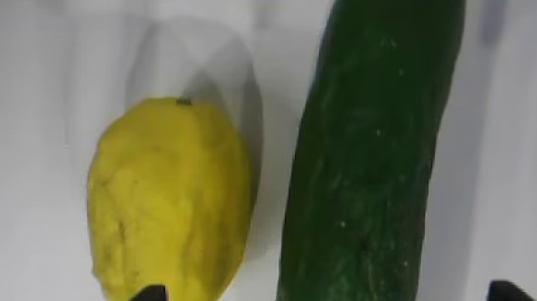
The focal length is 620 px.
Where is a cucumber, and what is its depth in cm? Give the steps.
Position in the image: (364, 233)
Edges: (290, 183), (425, 206)
Span in the image = √((425 − 290)² + (206 − 183)²) = 137 px
Physical span ≈ 3.7 cm
Distance from the camera = focal length × physical span ÷ span in the image = 620 × 3.7 ÷ 137 = 16.7 cm
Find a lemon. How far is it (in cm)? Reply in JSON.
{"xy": [169, 207], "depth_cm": 16.3}
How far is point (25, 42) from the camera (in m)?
0.20
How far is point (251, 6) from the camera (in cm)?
19.2
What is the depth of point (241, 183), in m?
0.18
